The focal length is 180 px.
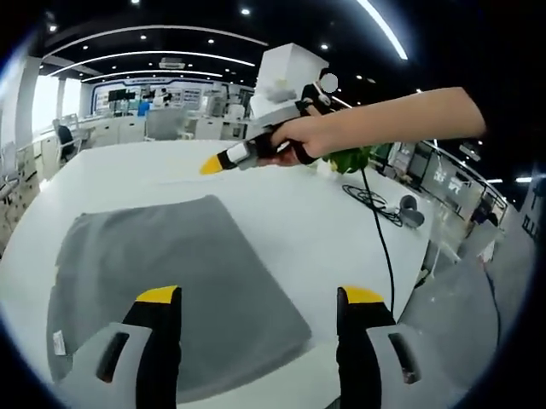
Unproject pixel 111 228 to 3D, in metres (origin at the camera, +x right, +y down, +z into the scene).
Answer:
(-0.299, 0.040, 0.251)

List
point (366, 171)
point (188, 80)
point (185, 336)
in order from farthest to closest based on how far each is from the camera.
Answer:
point (188, 80)
point (366, 171)
point (185, 336)

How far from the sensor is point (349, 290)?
9.9 centimetres

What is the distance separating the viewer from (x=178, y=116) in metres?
2.06

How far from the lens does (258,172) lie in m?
0.67

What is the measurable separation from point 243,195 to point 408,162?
620.9 centimetres

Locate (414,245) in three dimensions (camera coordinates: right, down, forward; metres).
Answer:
(0.494, 0.126, 0.448)

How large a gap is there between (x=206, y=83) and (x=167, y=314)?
6.61 m

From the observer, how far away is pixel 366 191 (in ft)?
2.64

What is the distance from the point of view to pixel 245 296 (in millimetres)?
227

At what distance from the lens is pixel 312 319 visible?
0.21 m

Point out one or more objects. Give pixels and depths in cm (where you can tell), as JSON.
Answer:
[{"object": "small white label", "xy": [58, 342]}, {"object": "grey towel", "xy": [162, 273], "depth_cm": 21.9}, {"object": "white table", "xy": [281, 204], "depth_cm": 48.6}, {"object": "green plant", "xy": [351, 160], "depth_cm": 67.9}, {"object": "black cable", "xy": [382, 239]}]

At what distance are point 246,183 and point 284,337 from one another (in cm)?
45.1

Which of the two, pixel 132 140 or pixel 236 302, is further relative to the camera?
pixel 132 140

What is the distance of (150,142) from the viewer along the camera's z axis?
810 mm

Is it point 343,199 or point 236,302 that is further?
point 343,199

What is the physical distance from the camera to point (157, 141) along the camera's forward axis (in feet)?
2.75

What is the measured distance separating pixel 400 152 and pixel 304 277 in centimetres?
640.1
